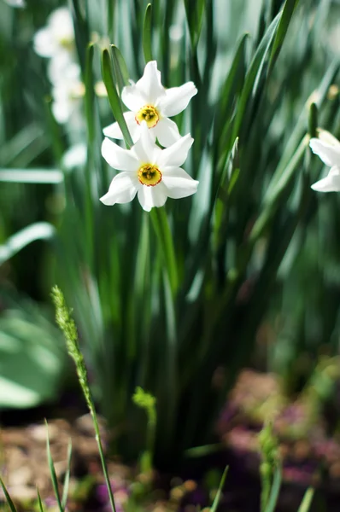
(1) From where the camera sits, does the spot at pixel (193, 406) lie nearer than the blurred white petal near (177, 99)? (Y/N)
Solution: N
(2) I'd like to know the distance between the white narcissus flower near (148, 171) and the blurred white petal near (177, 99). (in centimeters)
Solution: They're about 4.9 centimeters apart.
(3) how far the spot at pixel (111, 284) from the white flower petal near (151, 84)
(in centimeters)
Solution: 19.7 centimeters or so.
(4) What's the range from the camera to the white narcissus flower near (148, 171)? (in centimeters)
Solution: 50.2 centimeters from the camera.
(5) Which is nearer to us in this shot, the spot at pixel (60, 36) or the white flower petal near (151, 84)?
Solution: The white flower petal near (151, 84) is closest.
